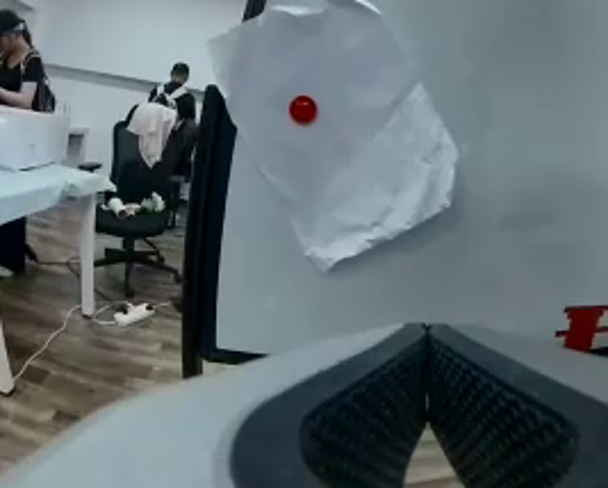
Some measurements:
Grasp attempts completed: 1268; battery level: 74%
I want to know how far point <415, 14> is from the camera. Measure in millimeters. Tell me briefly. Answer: The distance from the camera to point <415, 14> is 343 millimeters.
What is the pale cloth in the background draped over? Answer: It is draped over the back of the black office chair.
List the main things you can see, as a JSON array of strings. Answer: ["crumpled white paper", "round red magnet or pin", "pale board", "black office chair", "pale cloth", "white table", "white power strip", "people", "gripper fingers"]
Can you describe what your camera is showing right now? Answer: My gripper is in front of a pale board with a wrinkled sheet held up on it, and behind it is a room with people, a desk and an office chair.
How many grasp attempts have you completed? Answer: 1268 grasp attempts
